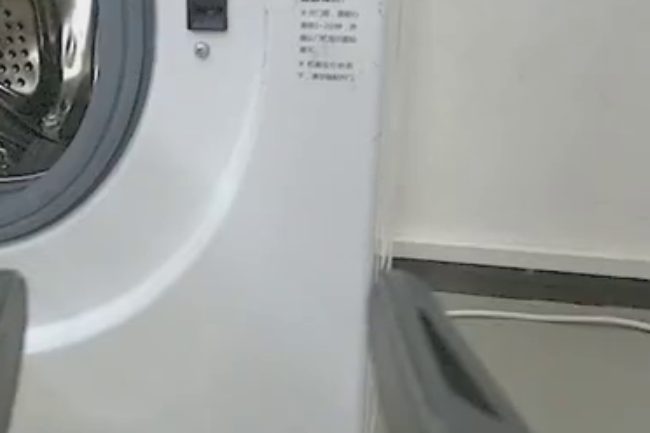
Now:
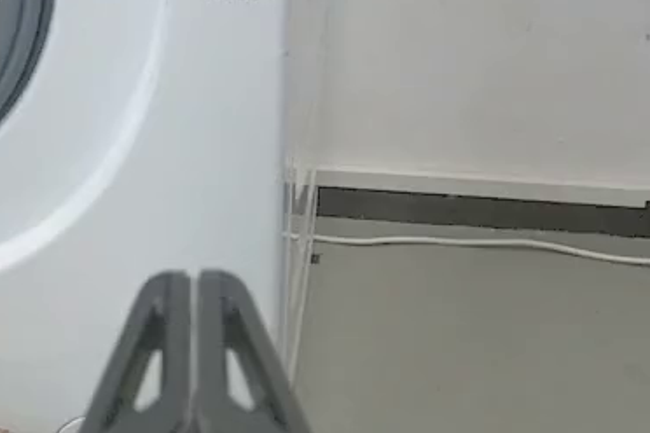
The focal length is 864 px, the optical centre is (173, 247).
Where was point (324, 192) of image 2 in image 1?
[399, 264]
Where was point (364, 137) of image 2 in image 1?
[440, 208]
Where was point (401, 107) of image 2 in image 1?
[478, 179]
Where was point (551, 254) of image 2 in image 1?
[634, 331]
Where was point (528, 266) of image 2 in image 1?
[610, 343]
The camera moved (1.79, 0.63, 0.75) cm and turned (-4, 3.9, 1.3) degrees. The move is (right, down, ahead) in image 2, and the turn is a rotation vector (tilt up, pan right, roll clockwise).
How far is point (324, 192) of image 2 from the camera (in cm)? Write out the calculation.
In image 1: (399, 264)
Lens distortion: small
With the camera's turn undone = (399, 264) rotated by (4, -3.9, -1.3) degrees = (337, 199)
Parallax in x = 337 - 324 = 13 px
Pixels from centre = 337 - 173 = 164 px
Depth = (focal length * move right - pixels from centre * move ahead) / parallax = (864 * 1.79 - 164 * 0.75) / 13 = (1546.56 - 123) / 13 = 1423.56 / 13 = 109.5 cm
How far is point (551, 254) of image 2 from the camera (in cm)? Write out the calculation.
In image 1: (634, 331)
Lens distortion: small
With the camera's turn undone = (634, 331) rotated by (4, -3.9, -1.3) degrees = (560, 259)
Parallax in x = 560 - 551 = 9 px, too small to triangulate
Depth ~ 103.0 cm
